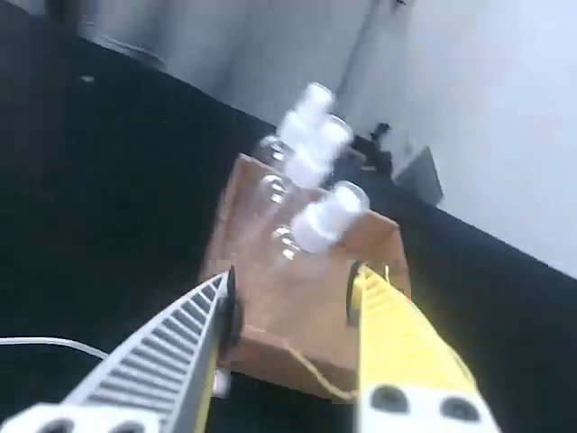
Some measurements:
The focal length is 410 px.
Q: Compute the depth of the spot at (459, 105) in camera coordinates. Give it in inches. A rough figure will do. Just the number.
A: 50
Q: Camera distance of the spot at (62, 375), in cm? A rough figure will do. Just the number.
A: 23
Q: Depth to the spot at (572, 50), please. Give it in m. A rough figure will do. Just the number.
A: 0.94
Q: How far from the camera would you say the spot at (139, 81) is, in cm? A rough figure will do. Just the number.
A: 45
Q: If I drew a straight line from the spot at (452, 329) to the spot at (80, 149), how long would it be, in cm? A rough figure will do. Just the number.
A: 38
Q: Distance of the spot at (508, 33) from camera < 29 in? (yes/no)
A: No
